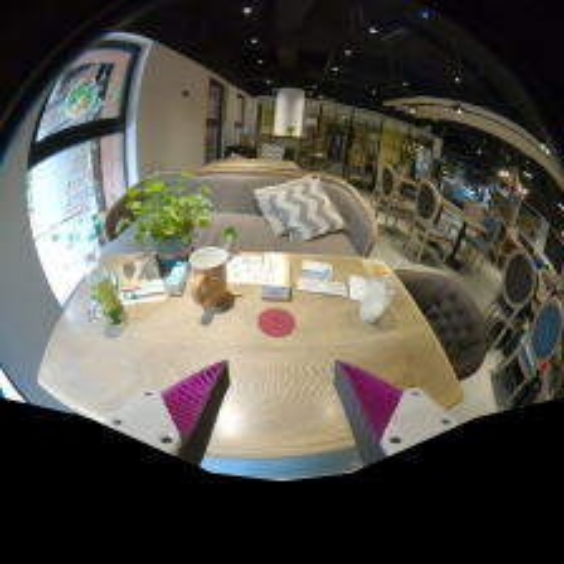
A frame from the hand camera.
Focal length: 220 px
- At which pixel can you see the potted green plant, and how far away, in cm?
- (169, 222), 53.5 cm
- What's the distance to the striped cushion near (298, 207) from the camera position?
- 133.4 cm
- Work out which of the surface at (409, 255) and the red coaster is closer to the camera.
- The red coaster
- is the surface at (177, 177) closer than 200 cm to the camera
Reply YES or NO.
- YES
